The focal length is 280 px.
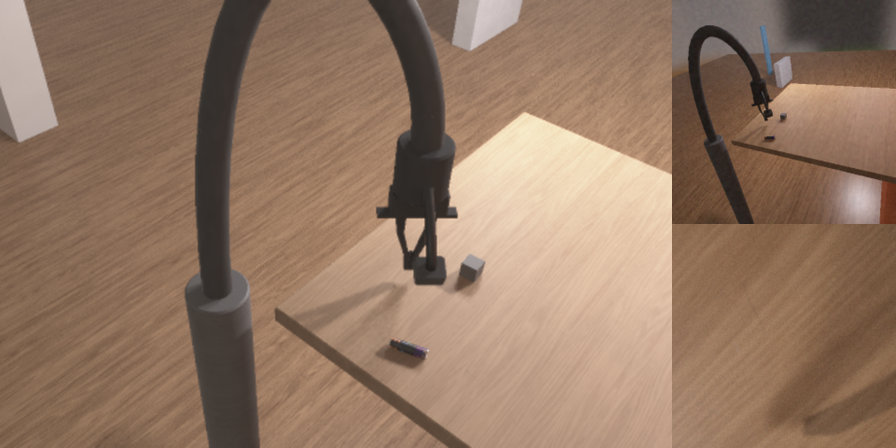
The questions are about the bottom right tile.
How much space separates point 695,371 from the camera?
0.106 meters

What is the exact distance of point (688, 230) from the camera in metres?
0.088

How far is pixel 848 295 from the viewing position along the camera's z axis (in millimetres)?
102

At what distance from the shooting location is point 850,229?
9.5cm

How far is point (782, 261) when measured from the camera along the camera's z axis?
96mm

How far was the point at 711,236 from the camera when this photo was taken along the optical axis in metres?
0.090

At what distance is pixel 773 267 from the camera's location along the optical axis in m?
0.096

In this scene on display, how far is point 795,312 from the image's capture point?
10.2cm

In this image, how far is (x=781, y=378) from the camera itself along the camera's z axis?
0.111 meters
